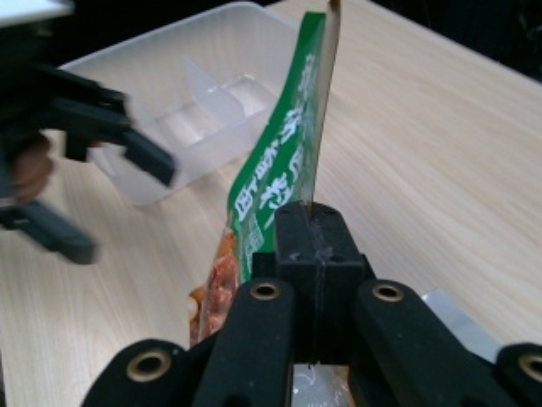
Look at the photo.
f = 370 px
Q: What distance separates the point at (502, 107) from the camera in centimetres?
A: roughly 41.5 centimetres
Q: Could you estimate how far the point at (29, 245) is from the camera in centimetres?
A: roughly 33.9 centimetres
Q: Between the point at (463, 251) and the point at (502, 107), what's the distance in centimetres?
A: roughly 21.3 centimetres
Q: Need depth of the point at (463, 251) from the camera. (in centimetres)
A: roughly 30.0 centimetres
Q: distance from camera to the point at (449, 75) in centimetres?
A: roughly 46.2 centimetres
